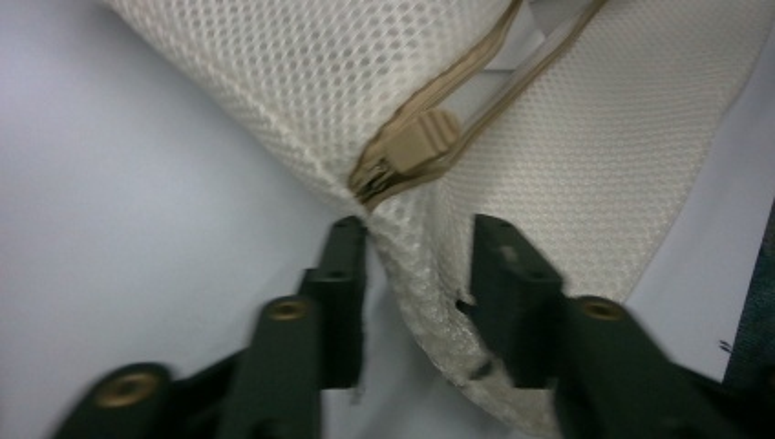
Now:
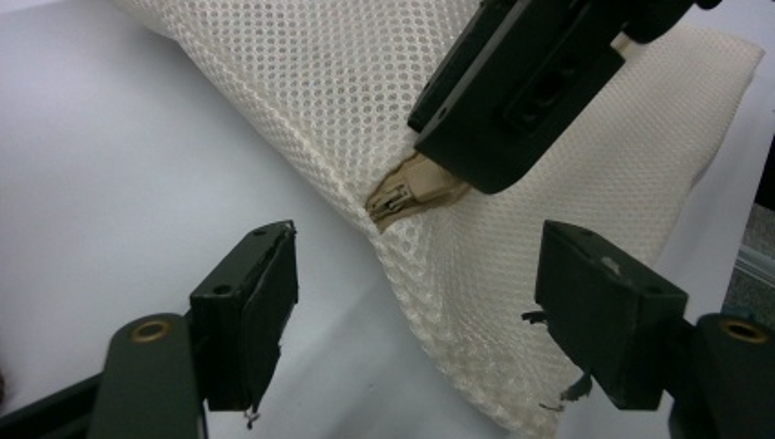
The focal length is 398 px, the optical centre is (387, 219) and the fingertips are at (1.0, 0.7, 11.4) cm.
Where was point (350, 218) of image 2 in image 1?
[332, 203]
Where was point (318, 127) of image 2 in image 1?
[284, 97]
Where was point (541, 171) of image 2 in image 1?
[551, 116]
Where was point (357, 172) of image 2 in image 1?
[332, 148]
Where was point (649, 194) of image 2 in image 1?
[674, 132]
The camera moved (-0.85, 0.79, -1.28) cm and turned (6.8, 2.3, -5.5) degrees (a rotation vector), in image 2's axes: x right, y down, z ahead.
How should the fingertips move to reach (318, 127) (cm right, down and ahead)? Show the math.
Match in image 1: (284, 97)
Lens distortion: small
Corrected for the turn = (284, 97) rotated by (-6.8, -2.3, 5.5) degrees = (280, 136)
Parallax in x = 280 - 318 = -38 px
Pixels from centre = 280 - 387 = -107 px
Depth = (focal length * move right - pixels from centre * move ahead) / parallax = (398 * (-0.85) - (-107) * (-1.28)) / (-38) = (-338.3 - 136.96) / (-38) = -475.26 / (-38) = 12.5 cm
Right of the camera = (x - centre x) * depth / focal length = (318 - 387) * 12.5 / 398 = -2.2 cm
Down from the camera = (y - centre y) * depth / focal length = (127 - 219) * 12.5 / 398 = -2.9 cm
From the fingertips = (right, down, depth) - fingertips = (-2.2, -2.9, 12.5) - (1.0, 0.7, 11.4) = (-3.2, -3.6, 1.1) cm
Between the fingers? no
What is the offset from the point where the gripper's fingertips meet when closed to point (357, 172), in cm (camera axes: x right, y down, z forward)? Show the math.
Match in image 1: (332, 148)
Lens distortion: small
Corrected for the turn = (332, 148) rotated by (-6.8, -2.3, 5.5) degrees = (321, 190)
Parallax in x = 321 - 357 = -36 px
Pixels from centre = 321 - 387 = -66 px
Depth = (focal length * move right - pixels from centre * move ahead) / parallax = (398 * (-0.85) - (-66) * (-1.28)) / (-36) = (-338.3 - 84.48) / (-36) = -422.78 / (-36) = 11.7 cm
Right of the camera = (x - centre x) * depth / focal length = (357 - 387) * 11.7 / 398 = -0.9 cm
Down from the camera = (y - centre y) * depth / focal length = (172 - 219) * 11.7 / 398 = -1.4 cm
From the fingertips = (right, down, depth) - fingertips = (-0.9, -1.4, 11.7) - (1.0, 0.7, 11.4) = (-1.9, -2.1, 0.3) cm
Between the fingers? no
